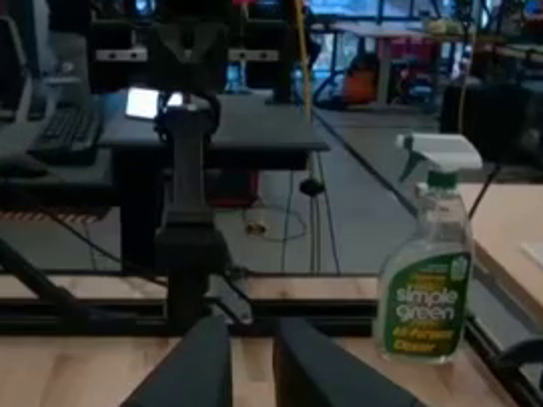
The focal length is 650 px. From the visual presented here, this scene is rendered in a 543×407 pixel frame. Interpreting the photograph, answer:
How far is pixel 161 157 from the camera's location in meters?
1.260

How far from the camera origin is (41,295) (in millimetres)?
789

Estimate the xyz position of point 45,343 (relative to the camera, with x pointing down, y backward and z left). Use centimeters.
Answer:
(17.7, -78.6, 28.6)

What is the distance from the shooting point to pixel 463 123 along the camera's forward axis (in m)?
5.166

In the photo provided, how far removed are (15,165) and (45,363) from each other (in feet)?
2.044

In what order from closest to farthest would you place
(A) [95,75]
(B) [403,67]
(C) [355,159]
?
1. (A) [95,75]
2. (C) [355,159]
3. (B) [403,67]

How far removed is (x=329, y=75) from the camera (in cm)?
628.6

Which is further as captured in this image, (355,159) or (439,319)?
(355,159)

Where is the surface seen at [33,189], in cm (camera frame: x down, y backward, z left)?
(-2.8, -121.8, 46.3)

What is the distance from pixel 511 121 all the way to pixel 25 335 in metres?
4.664

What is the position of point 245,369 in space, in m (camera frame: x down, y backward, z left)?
(0.196, -0.762, 0.033)

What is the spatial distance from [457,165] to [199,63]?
0.313m

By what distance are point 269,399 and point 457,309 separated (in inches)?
9.76

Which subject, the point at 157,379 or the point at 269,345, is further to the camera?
the point at 269,345

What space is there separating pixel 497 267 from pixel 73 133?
0.929 m

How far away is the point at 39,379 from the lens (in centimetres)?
71.0

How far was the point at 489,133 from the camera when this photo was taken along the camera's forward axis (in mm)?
5056

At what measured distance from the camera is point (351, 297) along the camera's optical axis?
953mm

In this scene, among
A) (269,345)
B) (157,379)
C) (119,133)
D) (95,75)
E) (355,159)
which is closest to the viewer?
(157,379)

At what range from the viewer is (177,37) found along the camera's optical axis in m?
0.590

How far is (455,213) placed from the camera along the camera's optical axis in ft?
2.474

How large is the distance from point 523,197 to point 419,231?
27.64 inches

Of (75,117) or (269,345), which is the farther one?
(75,117)
